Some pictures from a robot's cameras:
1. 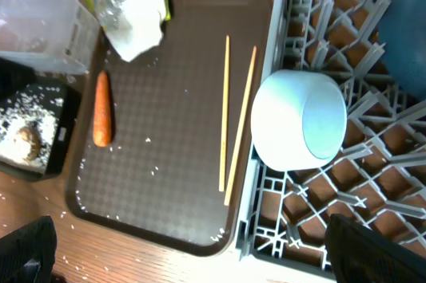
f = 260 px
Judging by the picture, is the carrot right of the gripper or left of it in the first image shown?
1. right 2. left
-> 2
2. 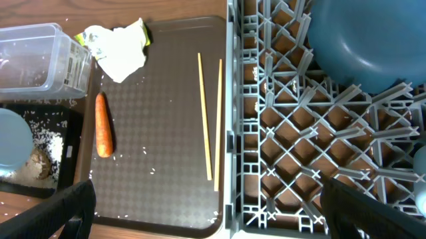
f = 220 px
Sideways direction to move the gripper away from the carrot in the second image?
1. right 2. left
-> 1
